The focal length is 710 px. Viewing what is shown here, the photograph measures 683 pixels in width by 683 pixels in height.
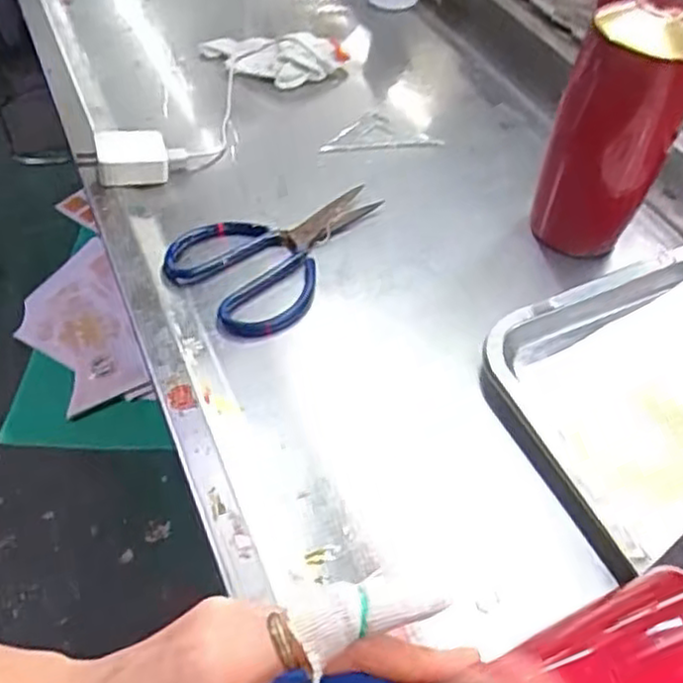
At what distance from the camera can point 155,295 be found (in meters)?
0.514

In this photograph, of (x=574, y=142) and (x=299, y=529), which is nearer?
(x=299, y=529)

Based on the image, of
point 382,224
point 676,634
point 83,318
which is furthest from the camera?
point 83,318

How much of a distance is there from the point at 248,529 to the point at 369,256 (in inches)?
9.56

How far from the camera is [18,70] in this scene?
1841 millimetres

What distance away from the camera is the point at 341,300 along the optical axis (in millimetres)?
524

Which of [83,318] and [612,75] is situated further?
[83,318]

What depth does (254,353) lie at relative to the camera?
1.597 ft

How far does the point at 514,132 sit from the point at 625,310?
26.9 centimetres

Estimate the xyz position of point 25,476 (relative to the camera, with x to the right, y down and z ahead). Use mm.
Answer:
(-520, 222, 1166)

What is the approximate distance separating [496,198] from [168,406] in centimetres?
34.4

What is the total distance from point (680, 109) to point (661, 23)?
0.061m

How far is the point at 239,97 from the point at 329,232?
24.4 centimetres

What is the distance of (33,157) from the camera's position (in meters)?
1.716

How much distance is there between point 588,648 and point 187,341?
0.320 meters

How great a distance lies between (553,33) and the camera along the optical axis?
2.507 ft

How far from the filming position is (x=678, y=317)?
51.5 cm

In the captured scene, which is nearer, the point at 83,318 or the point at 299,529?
the point at 299,529

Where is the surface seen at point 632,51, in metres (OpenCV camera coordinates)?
(0.189, -0.188, 0.462)

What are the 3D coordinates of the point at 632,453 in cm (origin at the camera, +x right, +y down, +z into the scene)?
(19.4, 7.5, 47.4)

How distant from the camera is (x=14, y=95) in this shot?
6.099ft

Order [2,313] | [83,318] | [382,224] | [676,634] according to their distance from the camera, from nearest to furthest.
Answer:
[676,634] < [382,224] < [83,318] < [2,313]

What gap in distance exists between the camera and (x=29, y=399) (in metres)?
0.787
